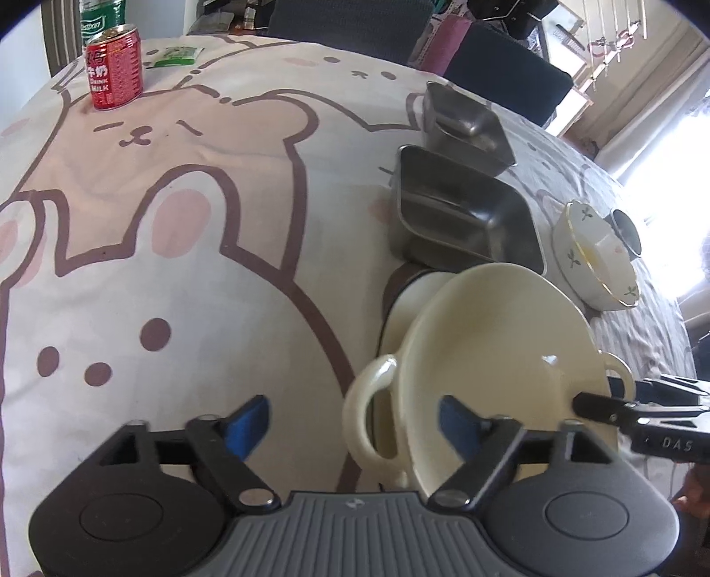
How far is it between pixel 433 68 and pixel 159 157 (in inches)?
69.74

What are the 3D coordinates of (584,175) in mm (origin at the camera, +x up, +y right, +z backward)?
(287, 447, -480)

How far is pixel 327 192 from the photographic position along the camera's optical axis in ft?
0.85

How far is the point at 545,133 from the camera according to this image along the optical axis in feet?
1.63

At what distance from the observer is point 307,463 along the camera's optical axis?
17.7cm

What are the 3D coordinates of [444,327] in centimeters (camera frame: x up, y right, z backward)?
(-0.2, 5.1, -18.0)

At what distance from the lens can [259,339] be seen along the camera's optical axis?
19.7 centimetres

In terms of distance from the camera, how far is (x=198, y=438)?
0.259ft

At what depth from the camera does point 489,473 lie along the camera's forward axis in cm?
6.5

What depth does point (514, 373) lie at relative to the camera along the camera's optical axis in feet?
0.67

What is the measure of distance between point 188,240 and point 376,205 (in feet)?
0.51

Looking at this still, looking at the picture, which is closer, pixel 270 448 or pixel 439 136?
pixel 270 448

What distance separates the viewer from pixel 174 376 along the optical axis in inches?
6.78

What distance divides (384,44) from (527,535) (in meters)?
0.97

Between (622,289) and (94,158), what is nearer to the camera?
(94,158)

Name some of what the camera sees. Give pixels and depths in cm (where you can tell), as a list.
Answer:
- cream two-handled bowl (496,355): 20.3 cm
- red can (114,66)

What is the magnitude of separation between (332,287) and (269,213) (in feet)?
0.25

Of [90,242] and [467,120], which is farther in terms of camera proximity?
[467,120]
